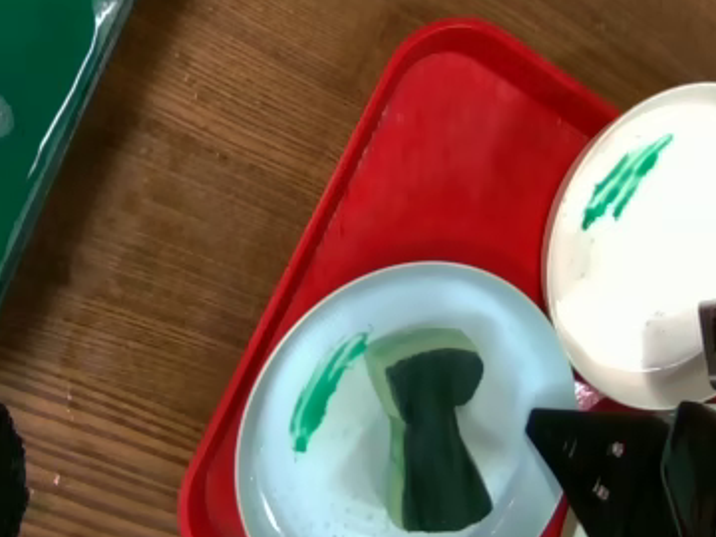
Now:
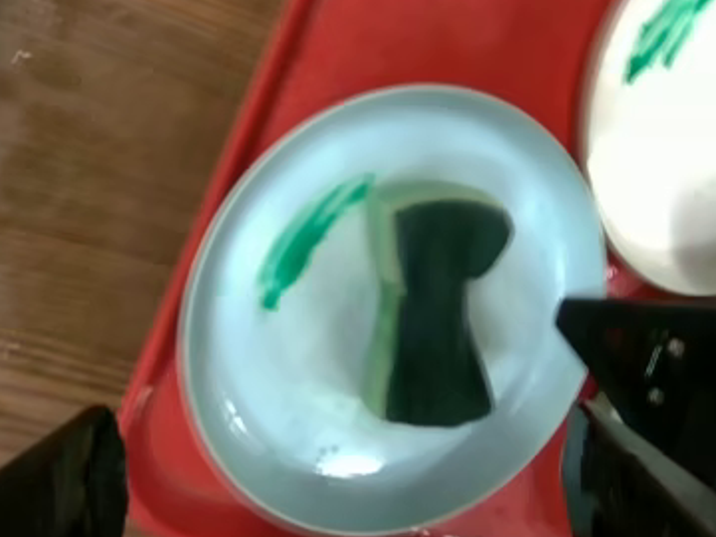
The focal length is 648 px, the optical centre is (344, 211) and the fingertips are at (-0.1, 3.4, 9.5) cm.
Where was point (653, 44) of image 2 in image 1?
[604, 200]
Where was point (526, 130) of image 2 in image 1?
[496, 286]
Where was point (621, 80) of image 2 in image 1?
[578, 226]
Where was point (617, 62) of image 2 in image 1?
[575, 212]
